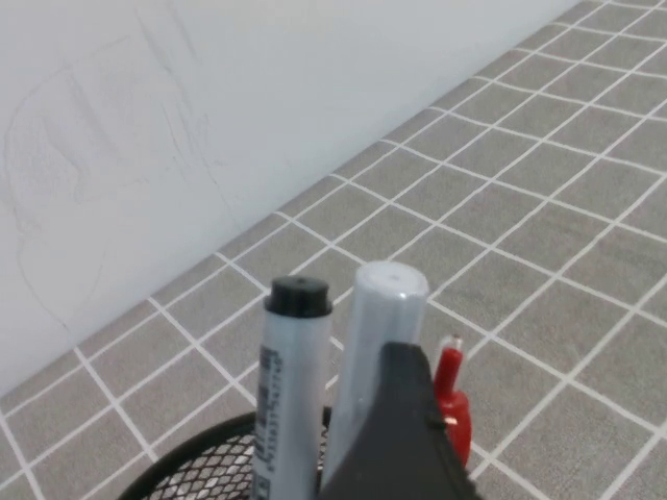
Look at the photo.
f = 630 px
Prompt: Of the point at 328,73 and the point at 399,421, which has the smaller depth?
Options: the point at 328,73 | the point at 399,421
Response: the point at 399,421

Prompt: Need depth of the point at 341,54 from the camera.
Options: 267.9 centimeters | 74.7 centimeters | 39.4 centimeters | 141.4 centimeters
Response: 39.4 centimeters

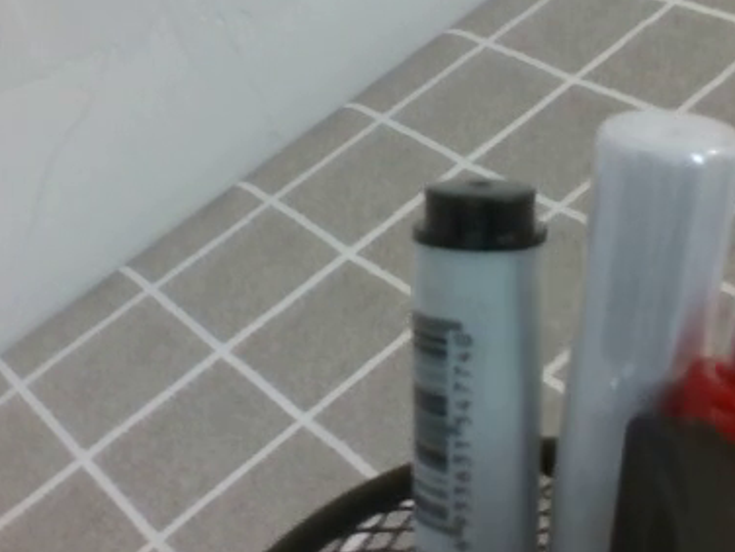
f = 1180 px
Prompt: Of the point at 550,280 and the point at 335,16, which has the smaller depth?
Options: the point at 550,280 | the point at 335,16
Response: the point at 550,280

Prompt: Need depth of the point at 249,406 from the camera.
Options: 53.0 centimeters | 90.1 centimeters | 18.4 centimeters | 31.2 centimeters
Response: 31.2 centimeters

